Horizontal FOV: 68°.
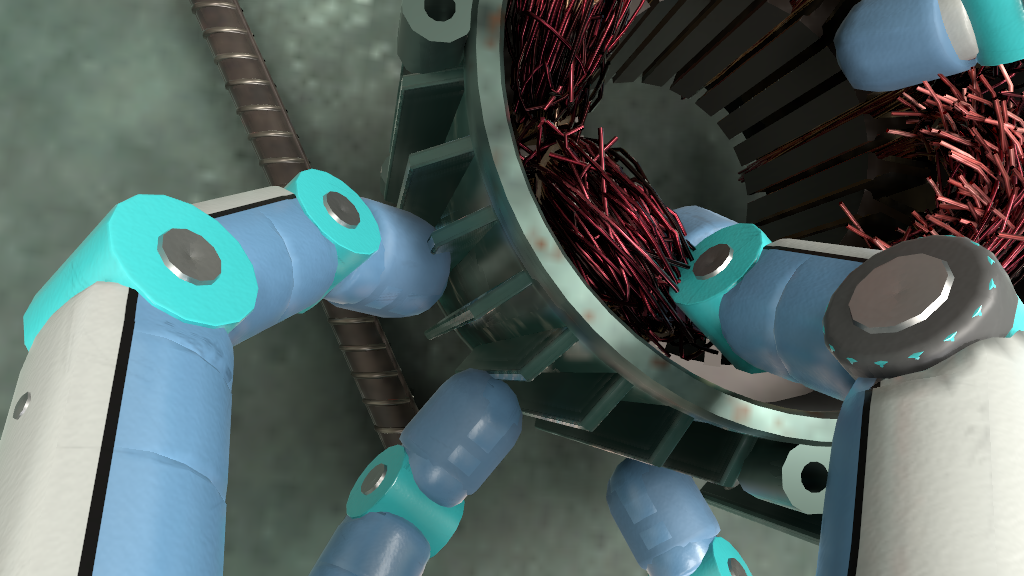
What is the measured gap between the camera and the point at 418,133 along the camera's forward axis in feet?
0.39

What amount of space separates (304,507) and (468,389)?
0.292ft

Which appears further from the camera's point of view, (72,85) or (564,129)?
(72,85)

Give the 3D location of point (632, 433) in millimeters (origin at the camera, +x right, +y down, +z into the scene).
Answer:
(18, 22, 112)

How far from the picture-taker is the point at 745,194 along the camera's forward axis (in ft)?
0.72

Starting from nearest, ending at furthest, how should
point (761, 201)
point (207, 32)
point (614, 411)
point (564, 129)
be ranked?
point (564, 129)
point (614, 411)
point (761, 201)
point (207, 32)

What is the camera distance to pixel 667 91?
21.9cm

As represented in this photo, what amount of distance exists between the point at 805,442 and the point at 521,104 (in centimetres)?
5.7

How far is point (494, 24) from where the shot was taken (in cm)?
9.1

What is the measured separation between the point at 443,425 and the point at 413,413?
0.223 feet

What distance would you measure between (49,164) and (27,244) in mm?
21

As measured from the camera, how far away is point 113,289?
0.06 meters

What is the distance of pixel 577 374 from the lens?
0.12 m

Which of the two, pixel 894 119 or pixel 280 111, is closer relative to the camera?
pixel 894 119

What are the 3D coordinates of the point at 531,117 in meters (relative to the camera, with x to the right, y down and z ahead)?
(0.003, -0.023, 0.104)

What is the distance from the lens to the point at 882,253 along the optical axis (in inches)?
2.77

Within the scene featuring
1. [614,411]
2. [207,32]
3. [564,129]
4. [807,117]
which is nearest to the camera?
[564,129]

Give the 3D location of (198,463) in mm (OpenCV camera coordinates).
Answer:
(-23, 13, 56)

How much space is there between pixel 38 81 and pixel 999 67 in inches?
8.14

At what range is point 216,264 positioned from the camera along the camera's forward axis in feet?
0.23

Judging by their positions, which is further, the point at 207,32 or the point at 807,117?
the point at 207,32

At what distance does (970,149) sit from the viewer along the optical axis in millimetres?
114

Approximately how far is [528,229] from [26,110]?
162 mm
